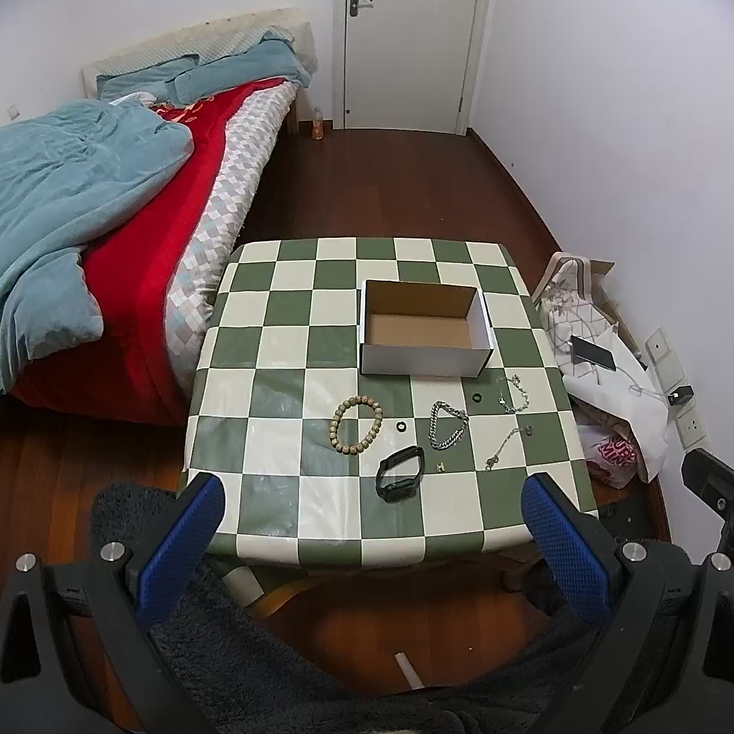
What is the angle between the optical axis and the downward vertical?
approximately 33 degrees
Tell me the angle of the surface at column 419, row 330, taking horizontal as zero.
approximately 0 degrees
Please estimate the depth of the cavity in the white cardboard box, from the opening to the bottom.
approximately 0.07 m
